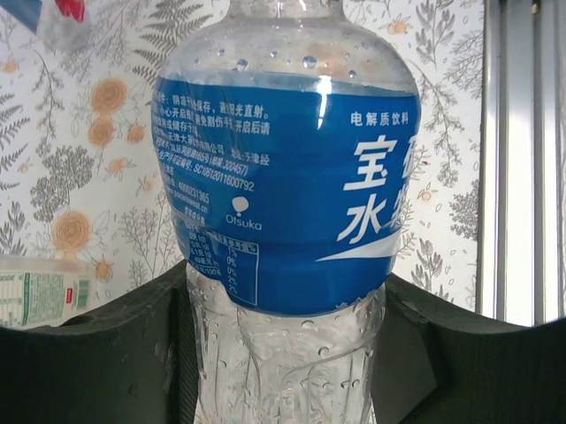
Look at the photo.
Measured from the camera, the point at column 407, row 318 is 3.1 in away.
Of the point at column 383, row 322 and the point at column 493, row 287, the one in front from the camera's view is the point at column 383, row 322.
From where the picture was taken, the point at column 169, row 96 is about 2.7 in away.
